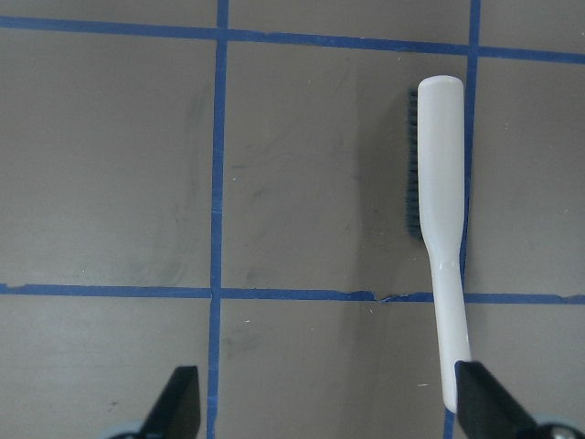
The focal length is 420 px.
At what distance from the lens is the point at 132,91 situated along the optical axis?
0.38m

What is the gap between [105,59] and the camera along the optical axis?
377mm

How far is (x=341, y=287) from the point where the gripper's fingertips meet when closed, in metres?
0.25

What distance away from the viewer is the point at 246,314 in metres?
0.41

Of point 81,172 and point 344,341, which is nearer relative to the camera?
point 81,172

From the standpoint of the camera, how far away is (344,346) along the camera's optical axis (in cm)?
41.6

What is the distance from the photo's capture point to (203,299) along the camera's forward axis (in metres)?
0.40

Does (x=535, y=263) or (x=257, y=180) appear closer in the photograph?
(x=257, y=180)

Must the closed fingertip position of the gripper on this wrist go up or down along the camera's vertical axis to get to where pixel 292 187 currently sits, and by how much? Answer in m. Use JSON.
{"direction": "up", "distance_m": 0.087}

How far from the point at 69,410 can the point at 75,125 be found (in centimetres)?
26.9

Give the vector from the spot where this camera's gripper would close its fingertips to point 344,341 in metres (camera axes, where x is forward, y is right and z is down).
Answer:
(0.256, 0.035, 0.063)

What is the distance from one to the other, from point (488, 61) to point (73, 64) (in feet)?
1.26

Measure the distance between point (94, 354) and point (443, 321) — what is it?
320 millimetres

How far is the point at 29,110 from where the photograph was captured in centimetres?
37.6

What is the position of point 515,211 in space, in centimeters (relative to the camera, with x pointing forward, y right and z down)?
(41.7, 21.5, -0.5)

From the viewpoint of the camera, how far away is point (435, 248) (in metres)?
0.36

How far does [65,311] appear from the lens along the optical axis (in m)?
0.39

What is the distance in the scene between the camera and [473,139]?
1.339 ft

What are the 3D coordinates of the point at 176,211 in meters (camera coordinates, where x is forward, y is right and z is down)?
(0.393, -0.113, -0.005)

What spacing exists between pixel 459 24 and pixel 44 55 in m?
0.38

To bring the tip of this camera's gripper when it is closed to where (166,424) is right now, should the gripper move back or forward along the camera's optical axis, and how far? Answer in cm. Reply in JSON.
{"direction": "back", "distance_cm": 5.0}

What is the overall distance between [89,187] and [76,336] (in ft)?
0.46

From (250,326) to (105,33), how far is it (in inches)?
11.79

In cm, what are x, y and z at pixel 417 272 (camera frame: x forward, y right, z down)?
(41.5, 11.7, 5.4)

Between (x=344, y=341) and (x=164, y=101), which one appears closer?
(x=164, y=101)
